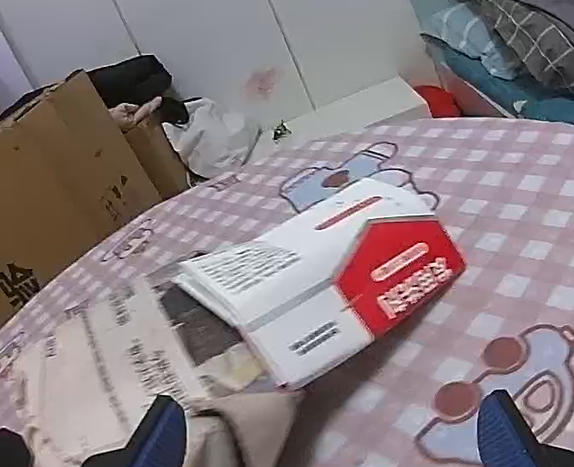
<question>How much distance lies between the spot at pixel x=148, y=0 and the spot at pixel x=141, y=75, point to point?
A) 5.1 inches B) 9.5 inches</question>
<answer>B</answer>
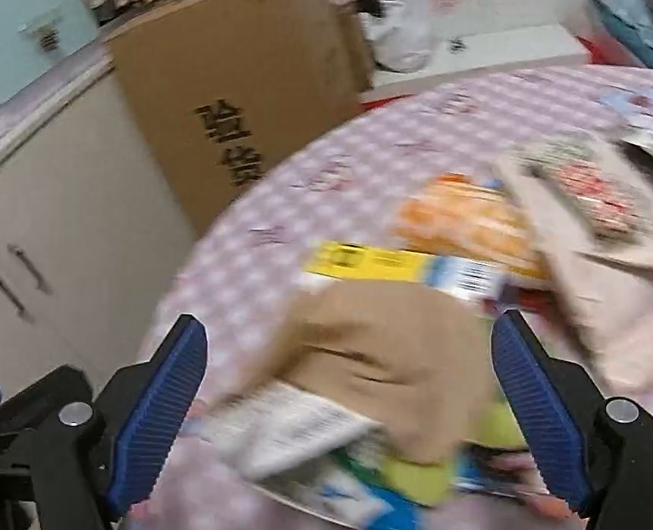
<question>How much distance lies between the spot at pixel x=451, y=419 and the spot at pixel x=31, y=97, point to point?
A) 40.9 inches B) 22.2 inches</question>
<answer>A</answer>
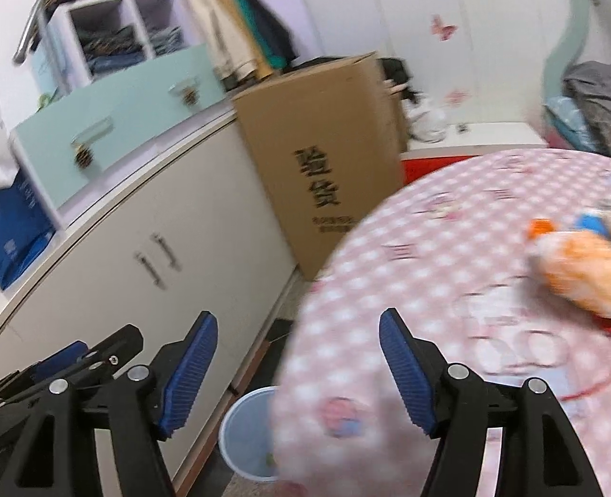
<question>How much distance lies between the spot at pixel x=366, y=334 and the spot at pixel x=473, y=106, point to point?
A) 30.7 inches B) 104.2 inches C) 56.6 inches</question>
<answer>C</answer>
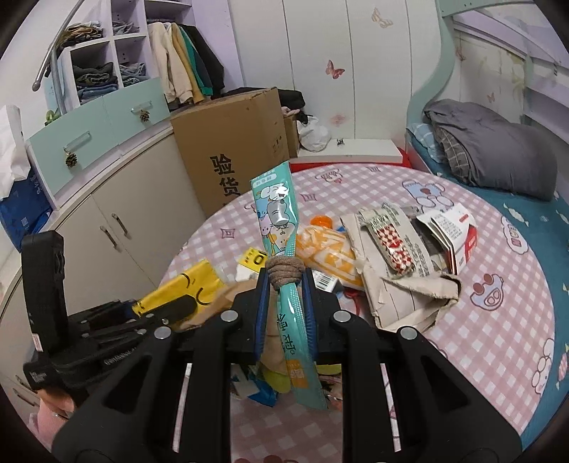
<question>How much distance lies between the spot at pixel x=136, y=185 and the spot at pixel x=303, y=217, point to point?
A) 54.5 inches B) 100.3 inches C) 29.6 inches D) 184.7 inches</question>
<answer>C</answer>
